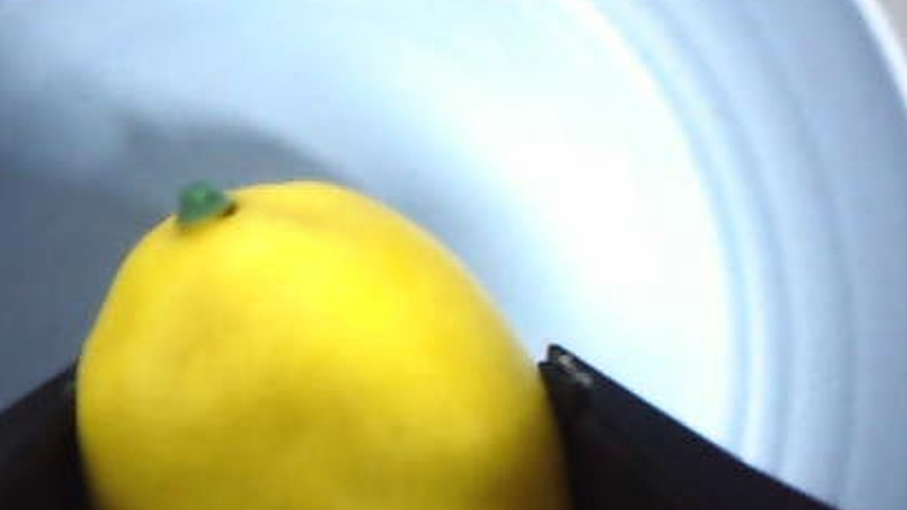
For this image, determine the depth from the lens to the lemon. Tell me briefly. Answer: The camera is 0.103 m from the lemon.
